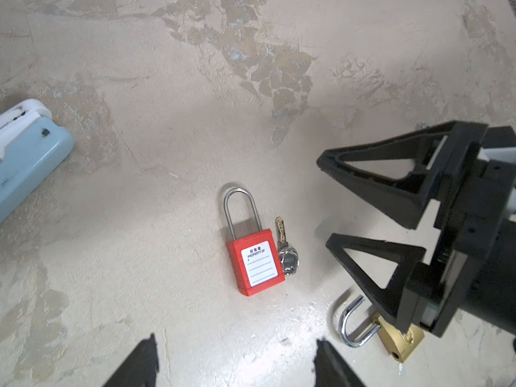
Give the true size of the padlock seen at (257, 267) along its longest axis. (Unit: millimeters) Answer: 90 mm or so.
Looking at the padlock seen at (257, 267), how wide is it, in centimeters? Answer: 4.1 cm wide.
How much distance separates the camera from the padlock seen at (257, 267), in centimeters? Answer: The padlock seen at (257, 267) sits about 23.4 cm away.
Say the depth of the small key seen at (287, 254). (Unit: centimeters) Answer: Looks like 26.4 cm.
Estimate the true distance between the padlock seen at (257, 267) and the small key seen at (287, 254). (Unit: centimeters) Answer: They're about 4.4 cm apart.
